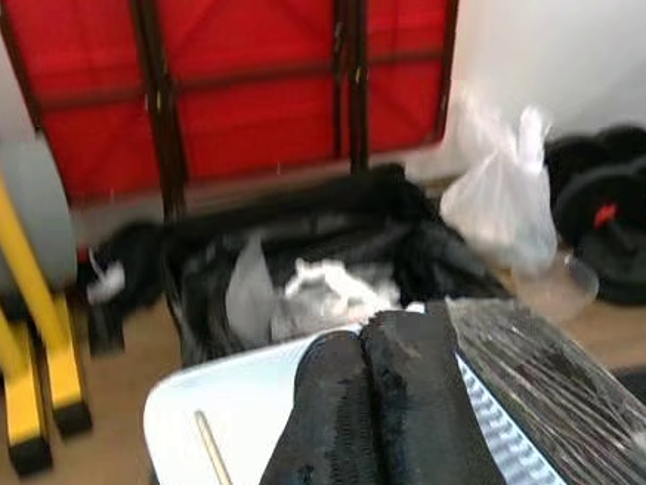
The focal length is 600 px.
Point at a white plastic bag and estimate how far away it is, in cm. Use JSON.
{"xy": [497, 204], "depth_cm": 130.3}
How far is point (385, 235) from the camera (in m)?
1.00
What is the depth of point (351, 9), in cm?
110.8
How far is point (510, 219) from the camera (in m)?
1.29
